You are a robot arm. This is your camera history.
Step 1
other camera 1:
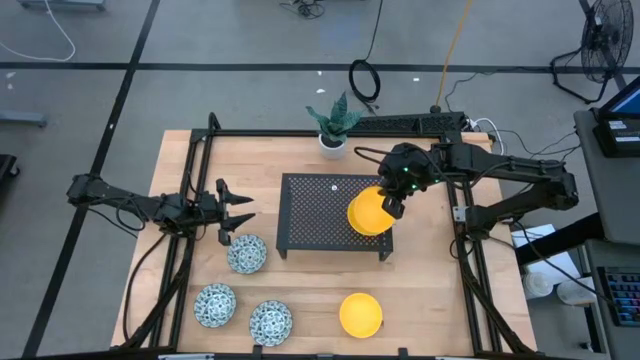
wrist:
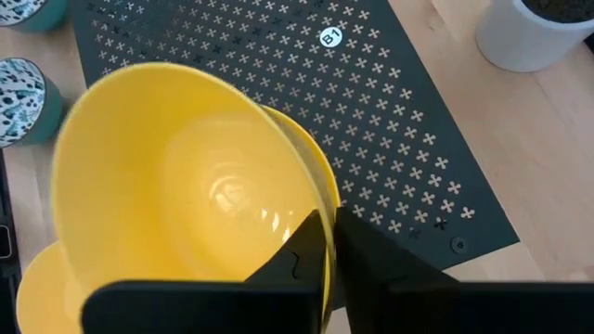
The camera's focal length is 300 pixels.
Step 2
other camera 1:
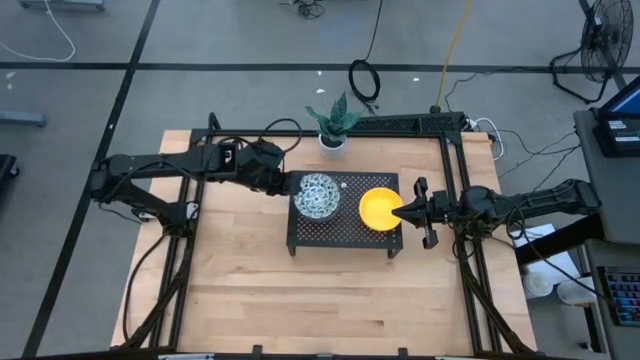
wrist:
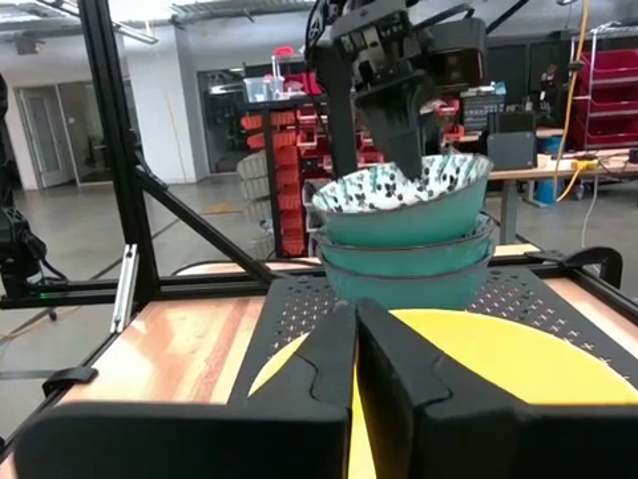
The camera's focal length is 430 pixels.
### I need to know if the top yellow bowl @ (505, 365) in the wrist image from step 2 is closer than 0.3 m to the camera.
yes

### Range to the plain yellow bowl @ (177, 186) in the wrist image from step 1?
From the lens, the plain yellow bowl @ (177, 186) in the wrist image from step 1 is about 0.150 m away.

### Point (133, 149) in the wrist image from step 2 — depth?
In camera coordinates, point (133, 149) in the wrist image from step 2 has a depth of 0.670 m.

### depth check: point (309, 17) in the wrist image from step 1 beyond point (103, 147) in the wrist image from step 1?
yes

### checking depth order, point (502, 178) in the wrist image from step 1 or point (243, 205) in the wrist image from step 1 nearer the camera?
Measured from the camera, the closer of point (502, 178) in the wrist image from step 1 and point (243, 205) in the wrist image from step 1 is point (243, 205) in the wrist image from step 1.

